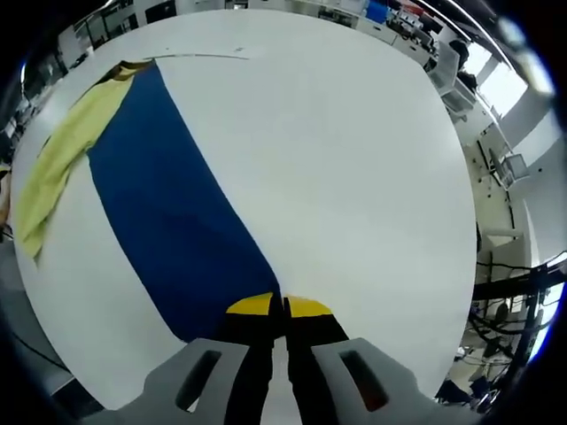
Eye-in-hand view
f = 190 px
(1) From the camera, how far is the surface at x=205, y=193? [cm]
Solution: Relative to the camera, the surface at x=205, y=193 sits at a depth of 14.5 centimeters.
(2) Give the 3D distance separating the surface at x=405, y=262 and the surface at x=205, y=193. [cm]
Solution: In the real scene, the surface at x=405, y=262 and the surface at x=205, y=193 are separated by 19.0 centimeters, point to point.
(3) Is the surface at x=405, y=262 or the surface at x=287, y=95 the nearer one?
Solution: Of the surface at x=405, y=262 and the surface at x=287, y=95, nearest the camera position is the surface at x=405, y=262.
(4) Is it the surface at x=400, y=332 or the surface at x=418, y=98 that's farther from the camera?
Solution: Comparing how far the surface at x=400, y=332 and the surface at x=418, y=98 are from the camera, the farther is the surface at x=418, y=98.
